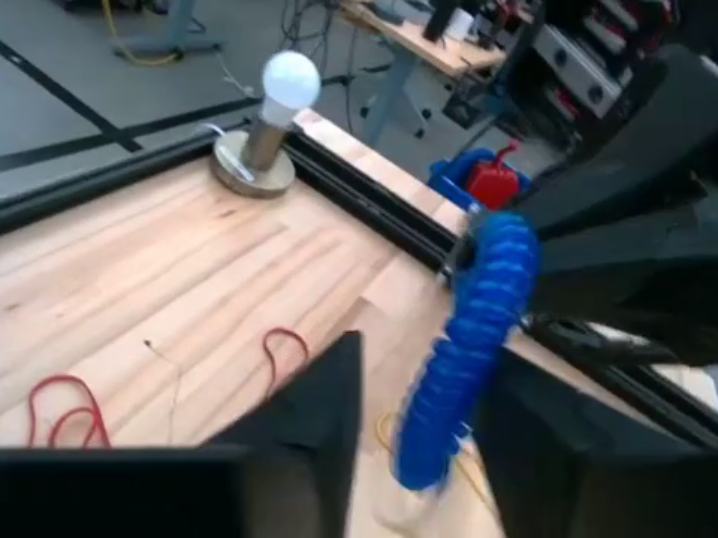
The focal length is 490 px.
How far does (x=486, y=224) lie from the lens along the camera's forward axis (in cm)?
10.0

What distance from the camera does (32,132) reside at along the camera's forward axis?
1751 mm

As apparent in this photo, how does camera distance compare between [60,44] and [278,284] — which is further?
[60,44]

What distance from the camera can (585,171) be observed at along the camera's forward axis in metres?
0.115

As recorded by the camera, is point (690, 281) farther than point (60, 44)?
No

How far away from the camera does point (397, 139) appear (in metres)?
2.729

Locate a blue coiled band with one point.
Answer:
[464,344]

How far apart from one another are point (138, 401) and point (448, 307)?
1.105 feet

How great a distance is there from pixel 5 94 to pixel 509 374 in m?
2.319

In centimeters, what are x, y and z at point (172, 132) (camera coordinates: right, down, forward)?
(-79.2, -58.2, 207.6)

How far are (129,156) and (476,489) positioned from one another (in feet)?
1.505

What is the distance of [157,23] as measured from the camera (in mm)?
2689

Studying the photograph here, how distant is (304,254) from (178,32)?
2561mm

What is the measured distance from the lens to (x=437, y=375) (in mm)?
89

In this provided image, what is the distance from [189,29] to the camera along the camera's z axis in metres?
2.658

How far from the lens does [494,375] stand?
0.085 metres

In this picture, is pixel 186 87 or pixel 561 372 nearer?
pixel 561 372

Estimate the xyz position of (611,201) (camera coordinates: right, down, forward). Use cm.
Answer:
(5.9, -1.6, 11.3)
